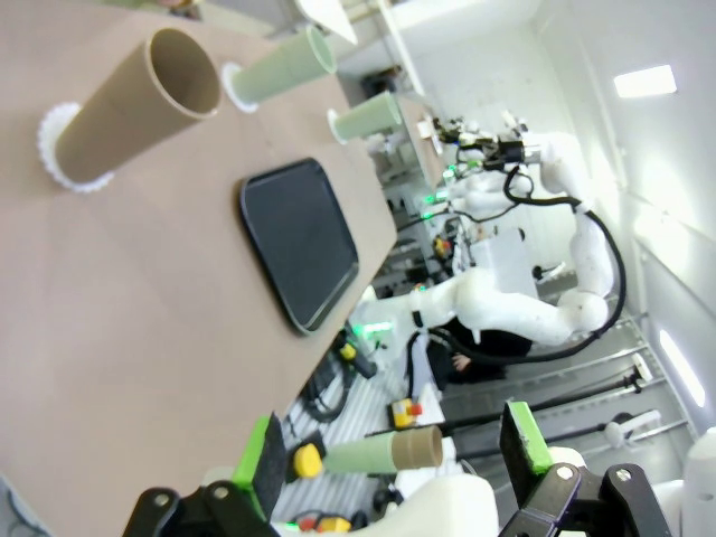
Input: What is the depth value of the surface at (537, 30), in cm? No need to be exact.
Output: 438 cm
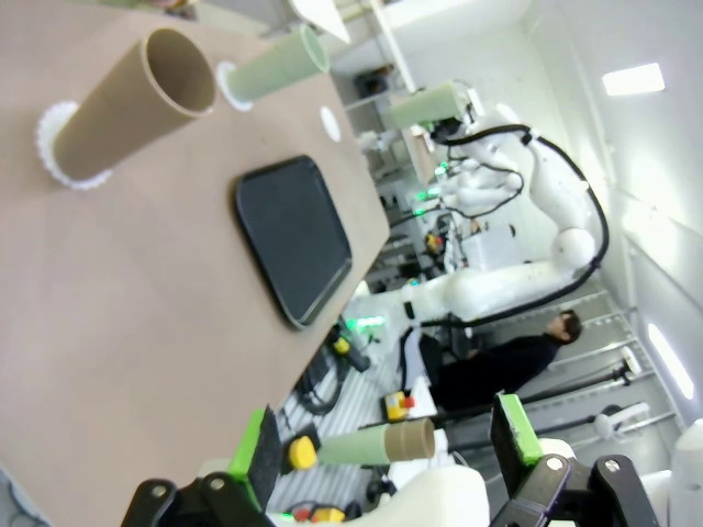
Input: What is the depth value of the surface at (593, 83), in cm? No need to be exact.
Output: 330 cm
